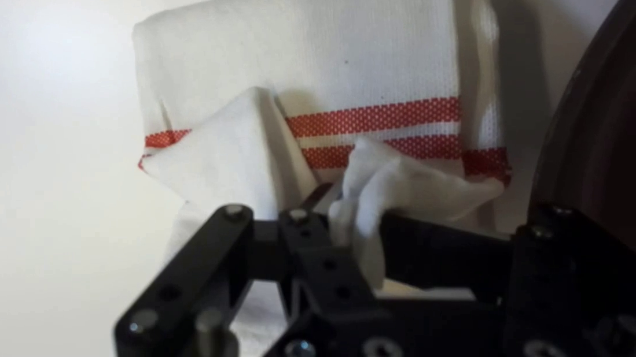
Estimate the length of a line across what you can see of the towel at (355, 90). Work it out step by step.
Actual span ≈ 16.4 cm
Edge pixels: (146, 135), (495, 61)
Span in the image = sqrt((495 - 146)^2 + (135 - 61)^2) = 357 px
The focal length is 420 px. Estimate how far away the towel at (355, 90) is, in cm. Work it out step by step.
Distance from the camera = focal length * actual span / span in the image = 420 * 16.4 / 357 = 19.3 cm
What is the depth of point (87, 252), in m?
0.279
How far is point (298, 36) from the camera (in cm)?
18.0
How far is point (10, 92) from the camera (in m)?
0.274
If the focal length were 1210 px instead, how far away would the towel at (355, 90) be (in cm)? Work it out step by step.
Distance from the camera = focal length * actual span / span in the image = 1210 * 16.4 / 357 = 55.6 cm
